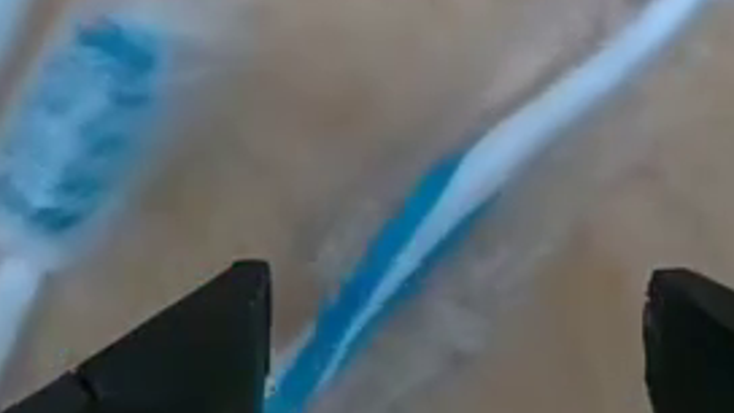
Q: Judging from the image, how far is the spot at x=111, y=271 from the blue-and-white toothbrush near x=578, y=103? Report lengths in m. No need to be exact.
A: about 0.07m
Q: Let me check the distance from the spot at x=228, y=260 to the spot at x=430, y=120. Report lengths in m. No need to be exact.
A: about 0.04m
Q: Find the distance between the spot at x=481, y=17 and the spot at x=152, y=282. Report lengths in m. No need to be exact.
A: about 0.06m
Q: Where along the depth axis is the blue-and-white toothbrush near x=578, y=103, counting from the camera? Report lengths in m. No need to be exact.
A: about 0.12m
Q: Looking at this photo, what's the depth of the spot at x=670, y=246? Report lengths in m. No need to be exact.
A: about 0.13m
